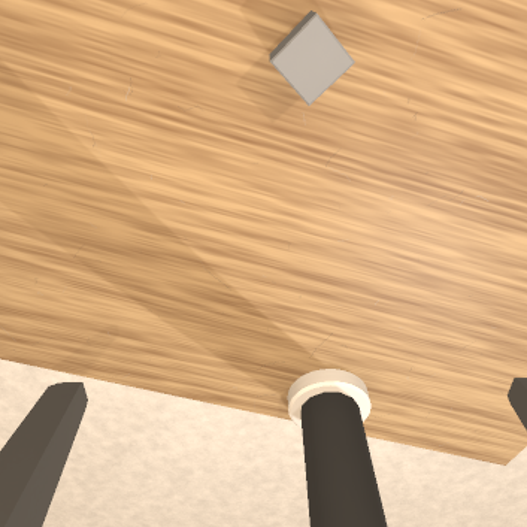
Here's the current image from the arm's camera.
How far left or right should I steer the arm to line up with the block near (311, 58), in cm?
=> Right by 2.7 cm.
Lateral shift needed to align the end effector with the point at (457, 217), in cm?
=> Right by 16.4 cm.
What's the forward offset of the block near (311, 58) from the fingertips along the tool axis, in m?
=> 0.212 m.
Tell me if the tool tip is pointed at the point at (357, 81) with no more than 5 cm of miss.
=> No.
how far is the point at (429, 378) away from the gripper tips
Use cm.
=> 41.5 cm.
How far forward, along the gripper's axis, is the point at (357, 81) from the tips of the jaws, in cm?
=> 24.9 cm.
